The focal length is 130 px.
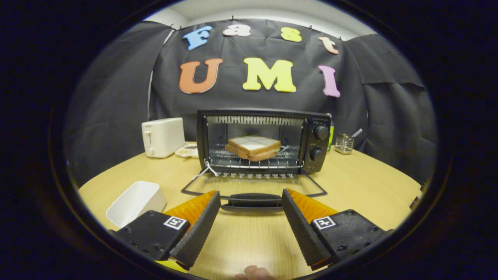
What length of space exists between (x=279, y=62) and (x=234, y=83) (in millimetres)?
394

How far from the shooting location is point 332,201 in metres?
0.217

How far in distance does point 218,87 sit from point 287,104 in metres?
0.457

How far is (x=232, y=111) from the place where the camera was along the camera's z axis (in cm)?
28.4

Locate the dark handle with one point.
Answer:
(253, 201)

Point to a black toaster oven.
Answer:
[316, 143]

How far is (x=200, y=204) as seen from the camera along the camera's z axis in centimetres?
10.6

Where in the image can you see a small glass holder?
[344, 143]

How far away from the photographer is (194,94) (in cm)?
71.8

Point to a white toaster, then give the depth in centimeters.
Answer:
[162, 136], 42.9 centimeters

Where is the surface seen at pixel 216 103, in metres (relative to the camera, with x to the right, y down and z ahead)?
(-0.224, -0.300, 0.733)

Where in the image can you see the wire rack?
[254, 166]

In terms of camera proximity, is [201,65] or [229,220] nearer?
[229,220]

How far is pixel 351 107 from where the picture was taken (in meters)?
0.761

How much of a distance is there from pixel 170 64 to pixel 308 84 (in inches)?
41.88

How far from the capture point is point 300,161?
332mm

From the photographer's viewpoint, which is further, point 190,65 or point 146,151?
point 190,65

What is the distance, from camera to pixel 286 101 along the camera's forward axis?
742mm

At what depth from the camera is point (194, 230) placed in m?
0.063

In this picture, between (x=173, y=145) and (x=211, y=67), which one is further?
(x=211, y=67)

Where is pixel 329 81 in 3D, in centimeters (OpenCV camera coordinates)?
(59.0, -55.4, 71.4)

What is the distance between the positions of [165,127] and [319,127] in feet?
1.783

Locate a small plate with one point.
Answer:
[187, 151]
